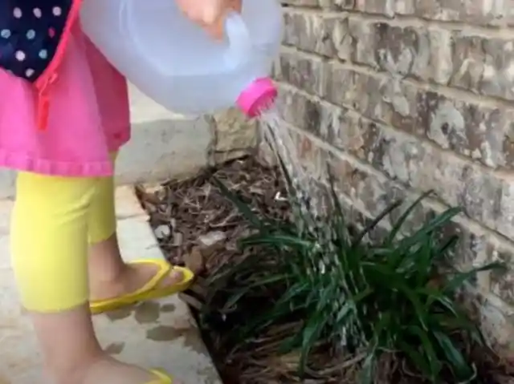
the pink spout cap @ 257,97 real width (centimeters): 4.1
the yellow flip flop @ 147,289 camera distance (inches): 67.6
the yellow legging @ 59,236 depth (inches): 54.8
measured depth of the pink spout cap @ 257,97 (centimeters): 134.2
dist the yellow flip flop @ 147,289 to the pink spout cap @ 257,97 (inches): 18.1
